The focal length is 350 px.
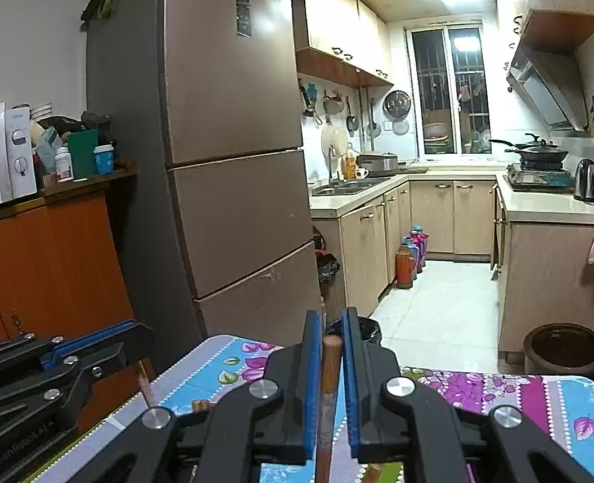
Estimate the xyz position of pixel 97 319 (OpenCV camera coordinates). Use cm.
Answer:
(-58.1, 22.2, 86.1)

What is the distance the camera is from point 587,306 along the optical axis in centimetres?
112.9

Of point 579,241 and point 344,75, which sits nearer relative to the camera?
point 579,241

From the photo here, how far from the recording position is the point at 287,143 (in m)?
1.135

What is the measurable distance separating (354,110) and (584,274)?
8.251ft

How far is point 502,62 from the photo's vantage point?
2.479 metres

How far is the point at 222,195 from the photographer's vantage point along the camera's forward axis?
0.919 meters

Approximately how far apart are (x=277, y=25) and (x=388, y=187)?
1.576m

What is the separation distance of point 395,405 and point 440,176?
9.611 ft

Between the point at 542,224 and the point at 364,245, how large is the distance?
1.014 m

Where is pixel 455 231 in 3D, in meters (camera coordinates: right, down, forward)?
(1.364, -0.084, 2.757)

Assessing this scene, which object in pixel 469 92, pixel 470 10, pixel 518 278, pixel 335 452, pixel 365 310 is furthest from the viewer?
pixel 469 92

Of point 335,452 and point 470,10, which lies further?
point 470,10

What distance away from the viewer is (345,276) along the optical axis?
1.763 meters

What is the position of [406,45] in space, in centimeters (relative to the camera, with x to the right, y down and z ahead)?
(103.5, -194.2, 288.8)

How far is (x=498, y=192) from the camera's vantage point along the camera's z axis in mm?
1862

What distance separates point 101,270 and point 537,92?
254.2 cm

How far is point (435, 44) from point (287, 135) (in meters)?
2.674

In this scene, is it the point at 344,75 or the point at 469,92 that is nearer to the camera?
the point at 344,75

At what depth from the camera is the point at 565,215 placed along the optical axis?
1.105 meters

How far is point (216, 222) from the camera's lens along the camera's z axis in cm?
91.0

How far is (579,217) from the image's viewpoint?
42.11 inches

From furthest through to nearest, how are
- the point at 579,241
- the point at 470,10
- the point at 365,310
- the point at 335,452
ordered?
the point at 470,10
the point at 365,310
the point at 579,241
the point at 335,452
